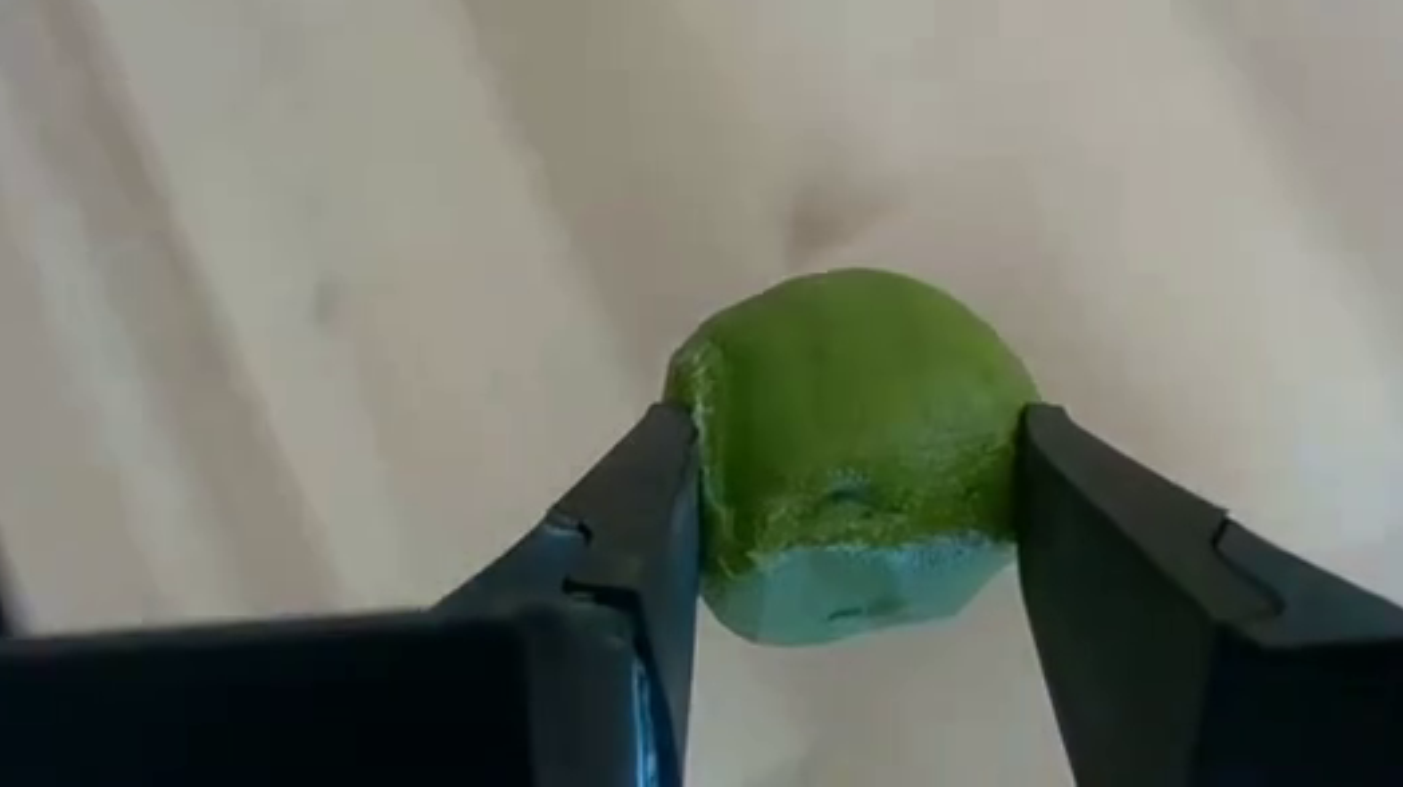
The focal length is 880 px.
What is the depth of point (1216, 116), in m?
0.17
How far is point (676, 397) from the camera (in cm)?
11.0
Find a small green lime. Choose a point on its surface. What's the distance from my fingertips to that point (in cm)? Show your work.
Where the fingertips would meet: pixel (871, 455), depth ≈ 10.9 cm
Small green lime: pixel (852, 386), depth ≈ 10.2 cm
Forward = object depth - fingertip depth = 10.2 - 10.9 = -0.7 cm
Right of the fingertips ≈ -0.3 cm
Down from the fingertips ≈ -0.9 cm
Distance = sqrt(forward^2 + right^2 + down^2) = sqrt((-0.7)^2 + (-0.3)^2 + (-0.9)^2) = 1.2 cm
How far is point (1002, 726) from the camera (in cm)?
18.0
